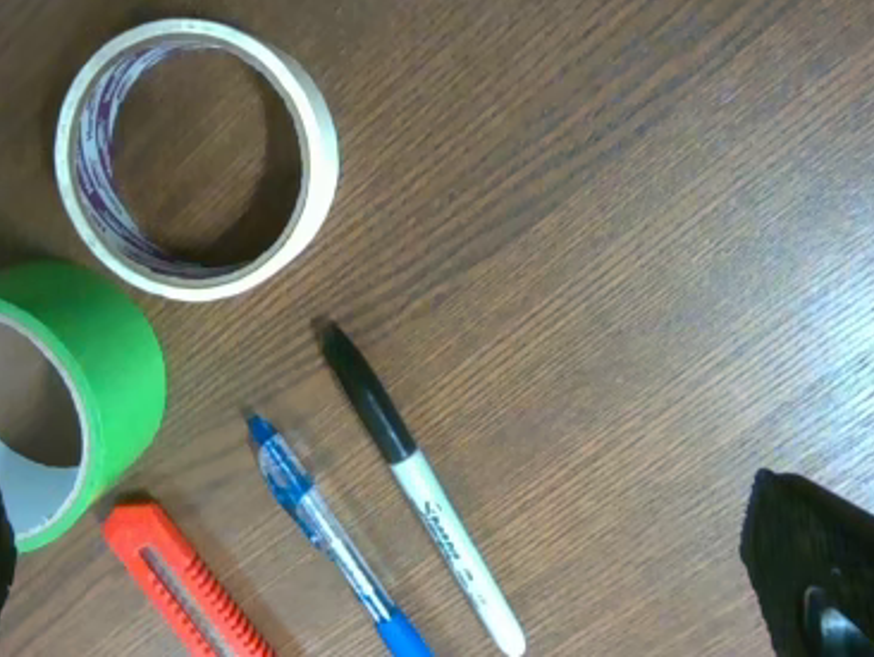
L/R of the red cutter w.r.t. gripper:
left
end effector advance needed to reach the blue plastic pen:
144 mm
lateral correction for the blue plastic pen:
left
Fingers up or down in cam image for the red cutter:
down
